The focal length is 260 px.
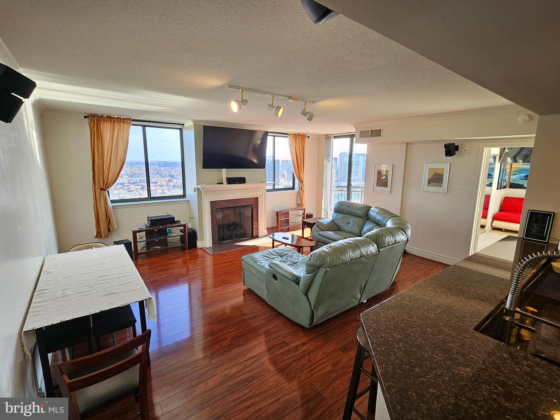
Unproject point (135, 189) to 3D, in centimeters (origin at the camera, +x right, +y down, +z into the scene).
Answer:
(-286, -41, 506)

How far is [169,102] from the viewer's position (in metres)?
3.46

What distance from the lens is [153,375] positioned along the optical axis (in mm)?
2139

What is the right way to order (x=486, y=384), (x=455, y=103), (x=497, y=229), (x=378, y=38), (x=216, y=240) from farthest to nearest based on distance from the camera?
(x=497, y=229), (x=216, y=240), (x=455, y=103), (x=378, y=38), (x=486, y=384)

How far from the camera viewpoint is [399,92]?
2775 mm

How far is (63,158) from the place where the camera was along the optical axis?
4.21 m

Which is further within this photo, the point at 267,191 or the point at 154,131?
the point at 267,191

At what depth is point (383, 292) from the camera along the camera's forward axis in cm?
357

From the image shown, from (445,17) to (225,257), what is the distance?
4627 millimetres

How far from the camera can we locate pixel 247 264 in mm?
3467

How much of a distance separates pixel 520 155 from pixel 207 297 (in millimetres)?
7926

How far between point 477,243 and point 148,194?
20.2 feet

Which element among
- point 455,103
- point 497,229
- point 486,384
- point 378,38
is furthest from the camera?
point 497,229

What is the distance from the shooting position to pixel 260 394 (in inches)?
76.9

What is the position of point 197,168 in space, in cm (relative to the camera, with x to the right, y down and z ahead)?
(-166, -84, 514)

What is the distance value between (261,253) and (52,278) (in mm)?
2257

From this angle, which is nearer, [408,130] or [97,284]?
[97,284]

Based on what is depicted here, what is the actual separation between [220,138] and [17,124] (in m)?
3.31

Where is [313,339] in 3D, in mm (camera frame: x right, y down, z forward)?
(335, 1309, 2582)

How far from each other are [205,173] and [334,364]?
13.8 feet

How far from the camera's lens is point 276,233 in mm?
5234

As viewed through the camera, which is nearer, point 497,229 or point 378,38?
point 378,38

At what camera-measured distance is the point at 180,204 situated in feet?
18.1
